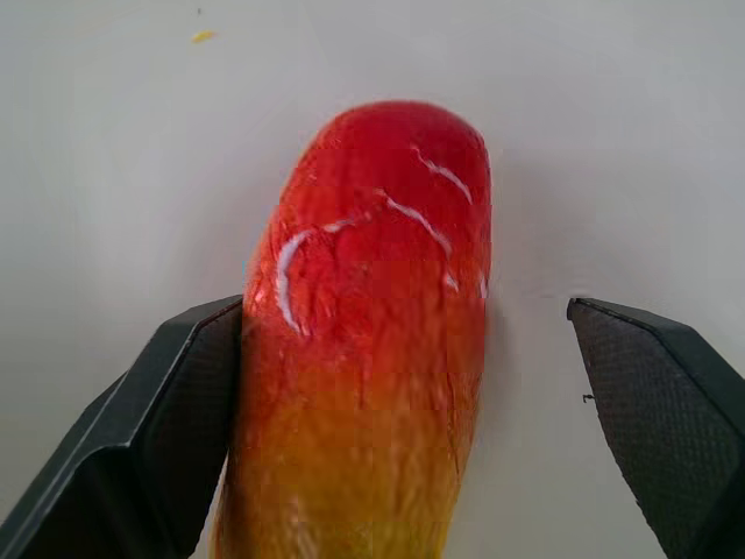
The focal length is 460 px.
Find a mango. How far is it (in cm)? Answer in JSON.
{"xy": [373, 338], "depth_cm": 7.3}
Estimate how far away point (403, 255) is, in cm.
7.9
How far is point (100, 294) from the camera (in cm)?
12.6
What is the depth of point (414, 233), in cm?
8.1
